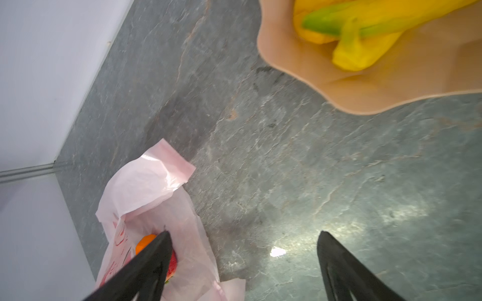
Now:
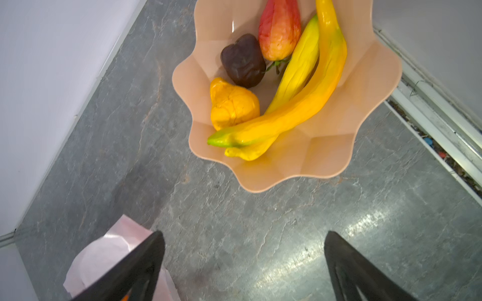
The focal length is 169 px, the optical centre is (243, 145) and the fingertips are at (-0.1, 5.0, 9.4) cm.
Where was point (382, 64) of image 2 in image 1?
out of view
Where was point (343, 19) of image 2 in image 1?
out of view
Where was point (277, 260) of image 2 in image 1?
[343, 224]
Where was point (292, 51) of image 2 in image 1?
out of view
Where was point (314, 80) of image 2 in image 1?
out of view
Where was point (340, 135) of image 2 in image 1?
out of view
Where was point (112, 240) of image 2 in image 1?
[150, 164]
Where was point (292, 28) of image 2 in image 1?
out of view
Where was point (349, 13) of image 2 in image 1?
out of view
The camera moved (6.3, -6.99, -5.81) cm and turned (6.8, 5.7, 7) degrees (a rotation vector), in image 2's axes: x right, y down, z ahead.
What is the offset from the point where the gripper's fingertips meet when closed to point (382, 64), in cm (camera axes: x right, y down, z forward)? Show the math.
Same point in image 1: out of view, so can't triangulate
Depth by eye ≈ 16.3 cm
Right of the camera ≈ 13.3 cm
Down from the camera ≈ -7.3 cm
From the fingertips = (right, down, depth) − fingertips = (13.3, -7.3, 16.3) − (-0.1, 5.0, 9.4) = (13.4, -12.3, 6.9) cm
Would closing now pinch that exact spot? no
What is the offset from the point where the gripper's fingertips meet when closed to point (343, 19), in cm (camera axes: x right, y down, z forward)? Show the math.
Same point in image 1: out of view, so can't triangulate
Depth by eye ≈ 18.7 cm
Right of the camera ≈ 11.0 cm
Down from the camera ≈ -13.0 cm
From the fingertips = (right, down, depth) − fingertips = (11.0, -13.0, 18.7) − (-0.1, 5.0, 9.4) = (11.1, -18.0, 9.3) cm
Would closing now pinch that exact spot? no
